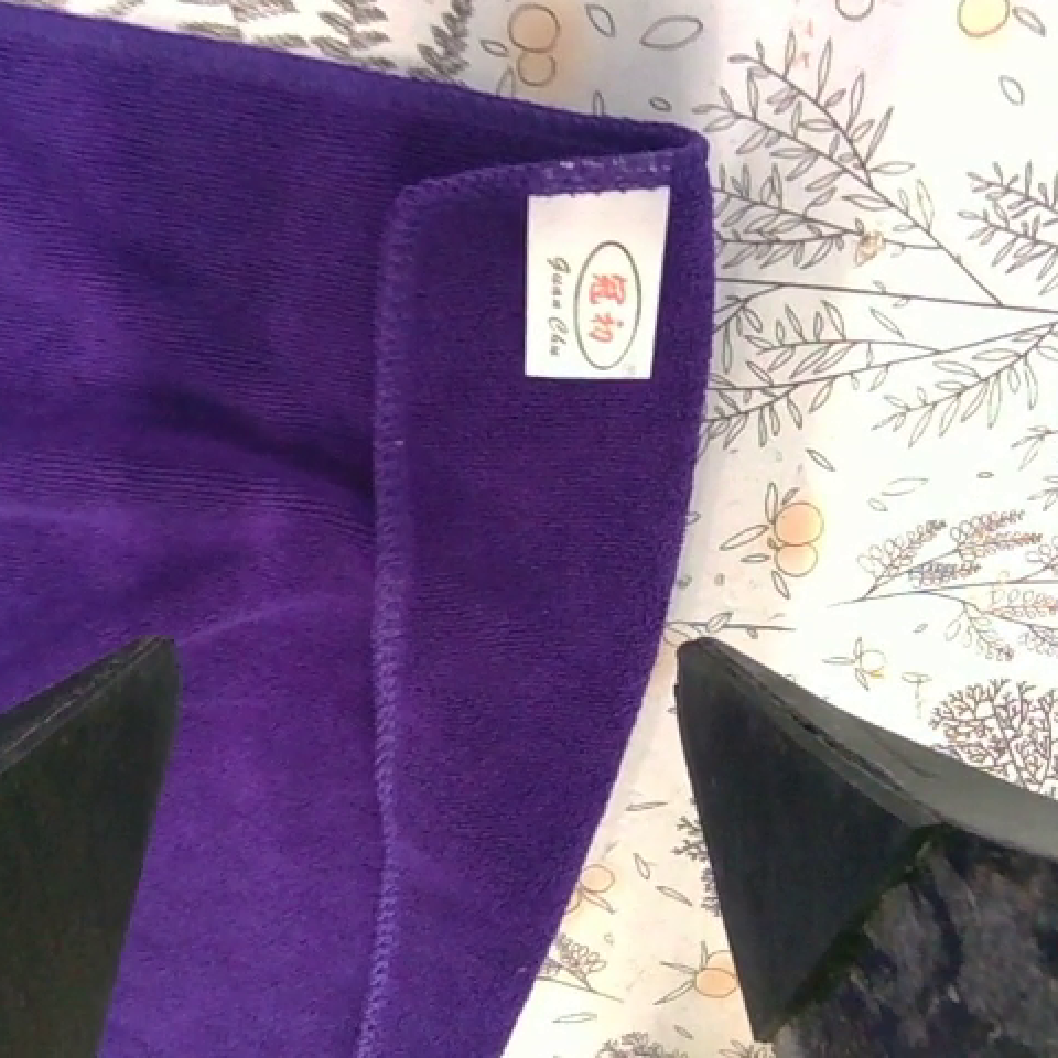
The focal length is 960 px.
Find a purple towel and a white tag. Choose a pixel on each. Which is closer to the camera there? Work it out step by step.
Purple towel: at (9, 298), depth: about 19.0 cm
White tag: at (598, 230), depth: about 16.4 cm
Comparison: 16.4 < 19.0
Answer: white tag
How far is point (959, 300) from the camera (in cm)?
18.2
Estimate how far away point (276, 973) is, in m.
0.243
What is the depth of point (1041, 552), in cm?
19.7
